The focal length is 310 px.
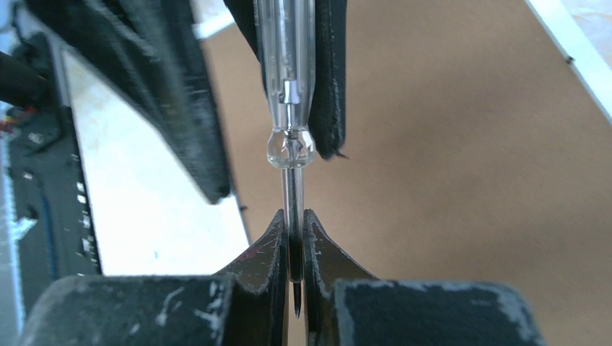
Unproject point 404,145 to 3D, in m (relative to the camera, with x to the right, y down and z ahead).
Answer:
(0.088, -0.027, 0.281)

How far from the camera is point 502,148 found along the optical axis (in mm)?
259

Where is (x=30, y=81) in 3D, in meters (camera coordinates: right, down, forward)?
(-0.388, -0.132, 0.434)

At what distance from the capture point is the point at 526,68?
268mm

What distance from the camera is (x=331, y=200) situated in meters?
0.290

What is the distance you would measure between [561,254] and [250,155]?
0.275 meters

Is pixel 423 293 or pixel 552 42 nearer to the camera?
pixel 423 293

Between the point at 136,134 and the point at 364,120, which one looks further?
the point at 136,134

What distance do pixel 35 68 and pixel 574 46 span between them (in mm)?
664

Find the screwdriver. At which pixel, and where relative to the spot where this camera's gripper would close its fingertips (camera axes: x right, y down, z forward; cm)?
(288,72), offset (-0.1, -4.9, -6.3)

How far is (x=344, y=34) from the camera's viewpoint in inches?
3.60

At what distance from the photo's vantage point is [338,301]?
0.034m

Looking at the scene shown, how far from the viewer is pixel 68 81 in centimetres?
45.3

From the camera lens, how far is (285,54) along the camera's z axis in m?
0.084

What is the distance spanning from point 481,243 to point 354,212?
103 mm

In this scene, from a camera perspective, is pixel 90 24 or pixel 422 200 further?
pixel 422 200

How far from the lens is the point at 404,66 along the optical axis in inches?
11.61

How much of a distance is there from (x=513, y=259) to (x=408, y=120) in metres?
0.140
